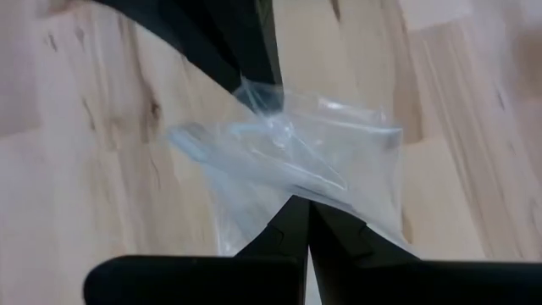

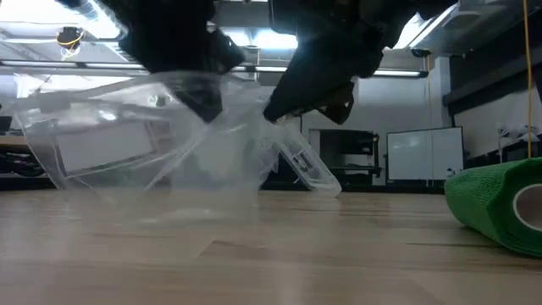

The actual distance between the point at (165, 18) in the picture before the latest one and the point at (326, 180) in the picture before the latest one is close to 0.130 m.
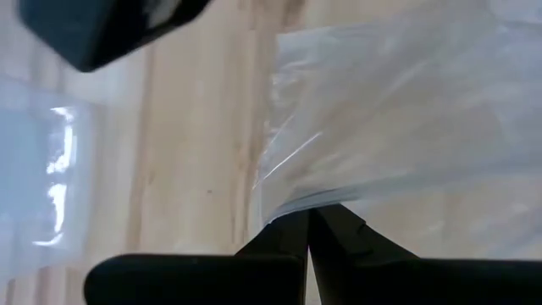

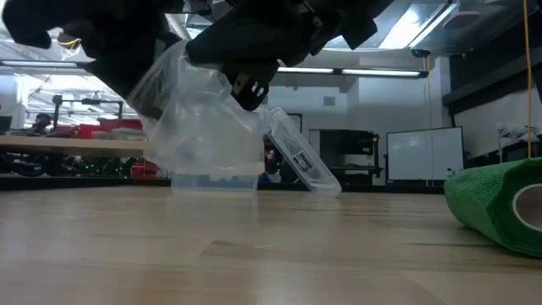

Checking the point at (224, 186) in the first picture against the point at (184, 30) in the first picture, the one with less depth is the point at (184, 30) in the first picture.
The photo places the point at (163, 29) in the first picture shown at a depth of 0.080 m.
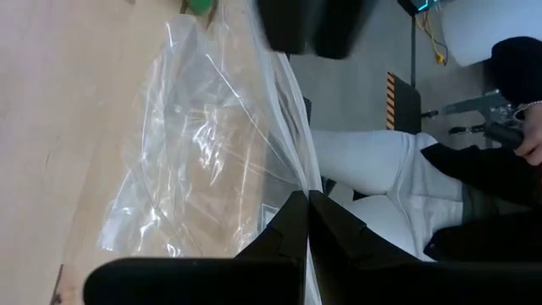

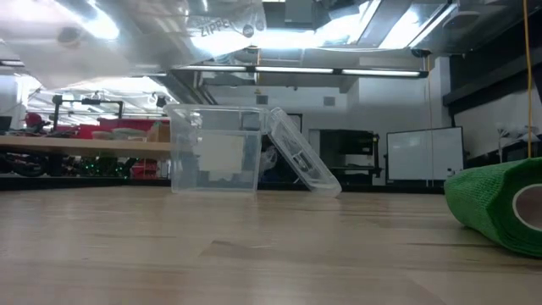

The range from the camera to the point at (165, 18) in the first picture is 0.078 m.
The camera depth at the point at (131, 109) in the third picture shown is 0.242 m.
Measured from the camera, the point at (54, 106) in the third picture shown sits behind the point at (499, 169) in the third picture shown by 0.118 m.
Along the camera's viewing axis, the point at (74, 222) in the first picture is 0.185 m out.
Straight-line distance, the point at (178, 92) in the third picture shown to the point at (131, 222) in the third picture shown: 0.117 m.
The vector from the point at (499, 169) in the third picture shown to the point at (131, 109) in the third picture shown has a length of 0.278 m.
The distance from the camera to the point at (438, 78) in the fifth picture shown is 2.546 m.
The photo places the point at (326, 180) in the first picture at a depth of 0.176 m.
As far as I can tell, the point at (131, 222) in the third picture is 0.233 m from the camera.
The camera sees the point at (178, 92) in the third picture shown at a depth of 0.225 m.
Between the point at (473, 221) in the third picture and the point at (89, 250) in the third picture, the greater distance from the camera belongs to the point at (89, 250) in the third picture.
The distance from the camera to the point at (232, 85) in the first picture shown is 0.095 m.
